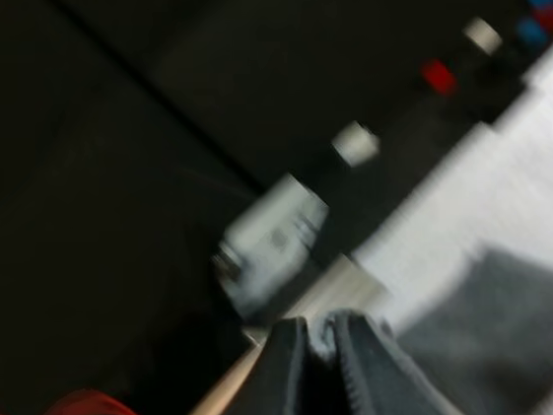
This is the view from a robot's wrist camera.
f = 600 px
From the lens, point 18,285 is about 112 centimeters away.
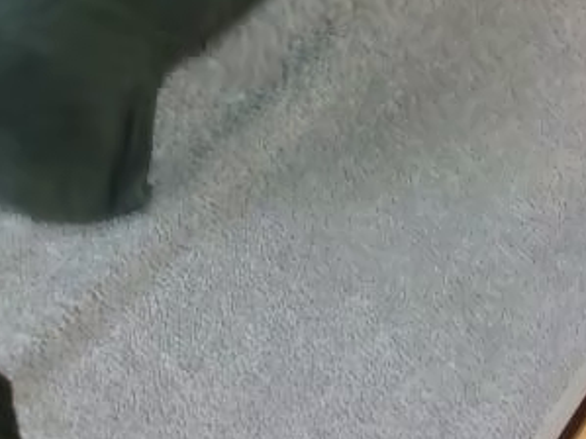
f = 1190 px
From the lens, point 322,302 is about 38 centimeters away.
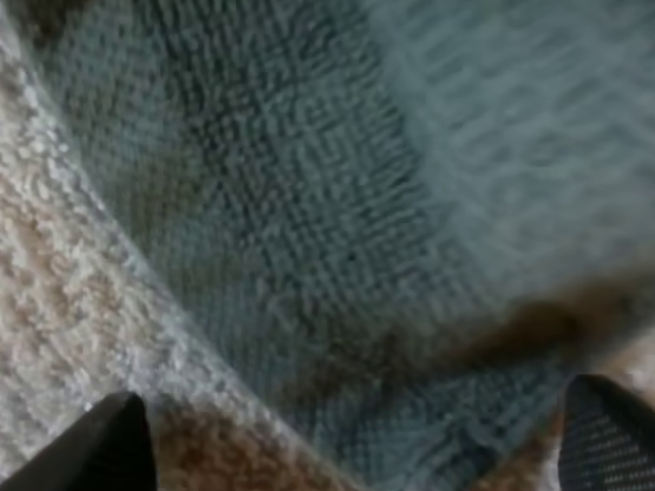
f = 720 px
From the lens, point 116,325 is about 12 centimeters away.
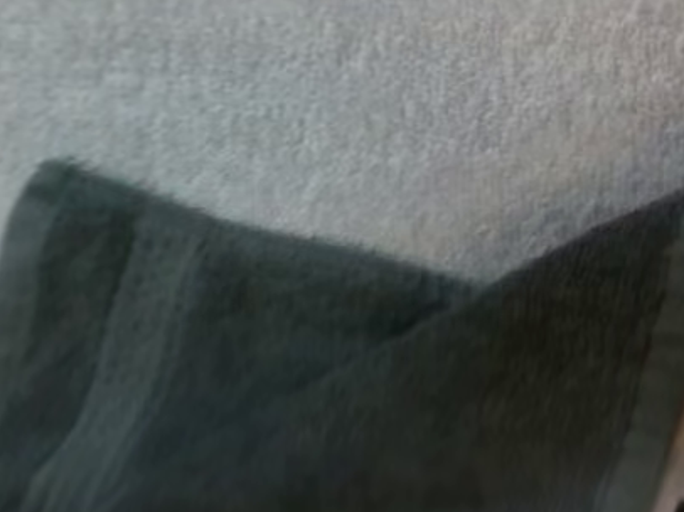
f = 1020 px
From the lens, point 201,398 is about 31 centimeters away.
